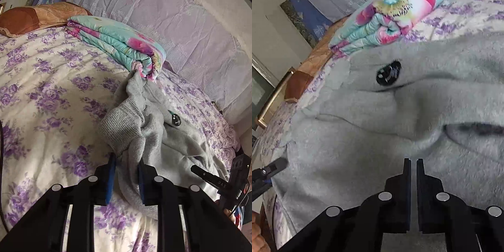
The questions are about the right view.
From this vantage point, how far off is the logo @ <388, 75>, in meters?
0.203
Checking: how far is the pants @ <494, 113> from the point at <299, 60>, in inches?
70.4
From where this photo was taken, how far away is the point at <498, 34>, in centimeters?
12.8
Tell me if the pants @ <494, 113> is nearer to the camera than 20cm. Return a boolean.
True
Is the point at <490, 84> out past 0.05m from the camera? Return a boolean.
True
